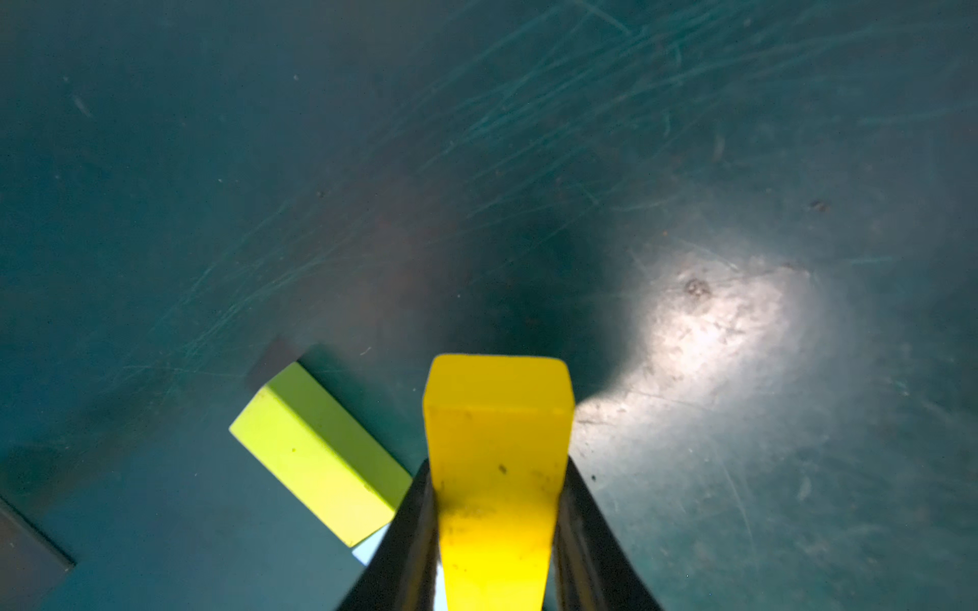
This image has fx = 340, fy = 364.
Starting from the current fingertip position, how should the arm move in the gripper frame to reach the block near [293, 427]?
left by 6.5 cm, up by 0.0 cm and forward by 2.0 cm
